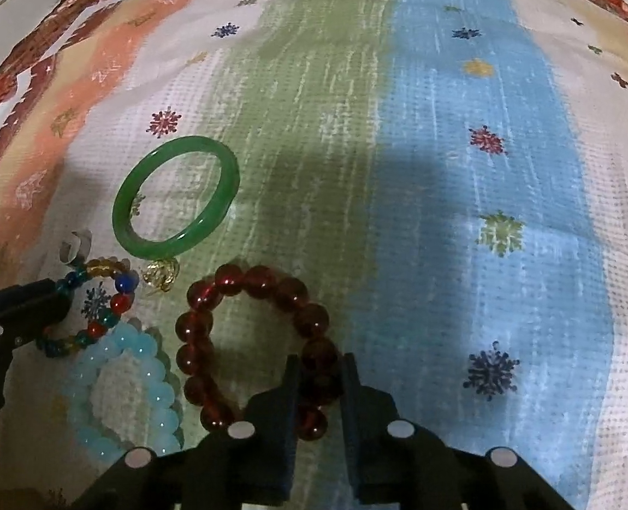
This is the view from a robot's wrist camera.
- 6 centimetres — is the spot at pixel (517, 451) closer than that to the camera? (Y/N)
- N
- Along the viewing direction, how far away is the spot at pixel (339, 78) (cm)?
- about 18.2 centimetres
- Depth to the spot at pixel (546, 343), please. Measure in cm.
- about 11.0 centimetres
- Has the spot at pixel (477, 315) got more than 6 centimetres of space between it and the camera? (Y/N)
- Y
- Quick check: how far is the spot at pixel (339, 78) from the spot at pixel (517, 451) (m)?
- about 0.211 metres
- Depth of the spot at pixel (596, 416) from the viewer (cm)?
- about 9.2 centimetres
